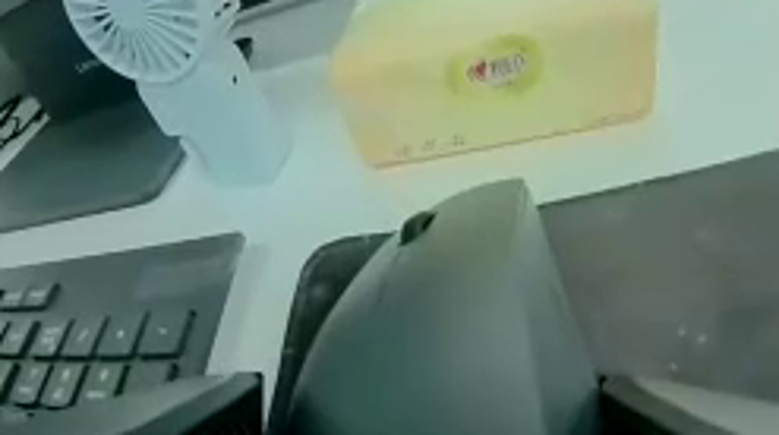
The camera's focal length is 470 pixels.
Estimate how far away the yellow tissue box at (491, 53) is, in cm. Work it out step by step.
True span ≈ 11.8 cm
Endpoints: (332, 83), (654, 24)
Apparent span = √((654 − 332)² + (83 − 24)²) = 327 px
Distance = focal length × true span ÷ apparent span = 470 × 11.8 ÷ 327 = 17.0 cm
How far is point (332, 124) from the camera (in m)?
0.240
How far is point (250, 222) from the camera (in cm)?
19.5
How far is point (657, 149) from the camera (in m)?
0.167
